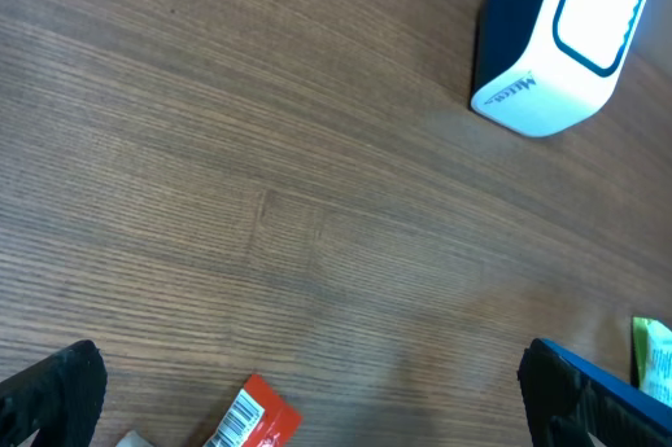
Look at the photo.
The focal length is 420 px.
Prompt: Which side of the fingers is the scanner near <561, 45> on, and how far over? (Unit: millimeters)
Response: right by 155

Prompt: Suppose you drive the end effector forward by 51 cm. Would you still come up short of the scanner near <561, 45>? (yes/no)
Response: no

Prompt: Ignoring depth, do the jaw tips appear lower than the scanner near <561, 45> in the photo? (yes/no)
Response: yes

